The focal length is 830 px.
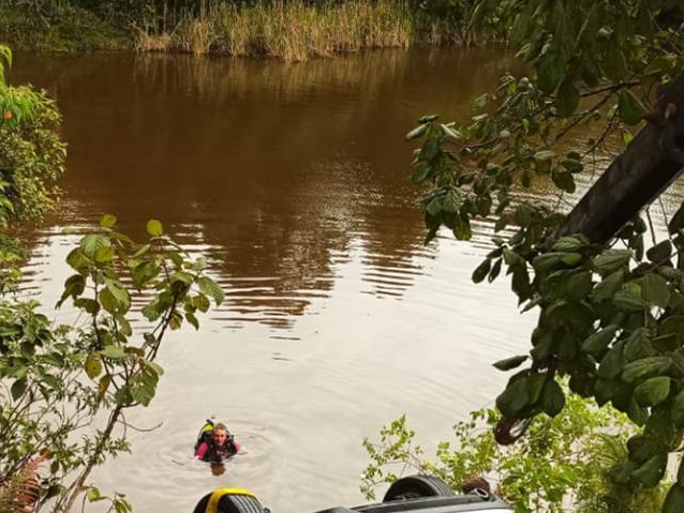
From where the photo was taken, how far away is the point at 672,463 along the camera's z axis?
612cm

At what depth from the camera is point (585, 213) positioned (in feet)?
5.70

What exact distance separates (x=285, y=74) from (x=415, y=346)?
14.8 metres

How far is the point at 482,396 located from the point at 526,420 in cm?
549

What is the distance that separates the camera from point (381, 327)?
8.19 meters

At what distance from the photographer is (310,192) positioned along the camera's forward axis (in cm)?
1226

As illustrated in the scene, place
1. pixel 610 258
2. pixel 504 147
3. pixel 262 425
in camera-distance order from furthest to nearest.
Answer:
1. pixel 262 425
2. pixel 504 147
3. pixel 610 258

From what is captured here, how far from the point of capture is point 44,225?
9.57m

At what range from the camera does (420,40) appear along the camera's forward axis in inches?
1170

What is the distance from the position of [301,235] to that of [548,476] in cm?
651

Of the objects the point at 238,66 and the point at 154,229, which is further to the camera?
the point at 238,66

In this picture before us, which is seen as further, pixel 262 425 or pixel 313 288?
pixel 313 288

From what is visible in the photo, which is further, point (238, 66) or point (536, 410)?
point (238, 66)

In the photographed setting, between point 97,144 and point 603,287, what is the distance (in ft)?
42.9

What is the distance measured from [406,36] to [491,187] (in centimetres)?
2678

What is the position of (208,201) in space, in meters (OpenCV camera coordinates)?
(-1.82, -0.73, 11.31)

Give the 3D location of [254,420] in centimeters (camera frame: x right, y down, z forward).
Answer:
(-68, 127, 632)

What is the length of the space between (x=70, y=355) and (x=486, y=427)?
400cm

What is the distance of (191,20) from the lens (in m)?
23.8

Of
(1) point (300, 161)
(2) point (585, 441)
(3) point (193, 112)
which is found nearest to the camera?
(2) point (585, 441)

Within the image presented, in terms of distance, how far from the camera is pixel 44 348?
3.34 metres

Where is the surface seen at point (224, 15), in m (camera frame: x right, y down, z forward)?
(-3.25, -6.54, 23.42)

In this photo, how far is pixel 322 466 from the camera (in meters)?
5.88
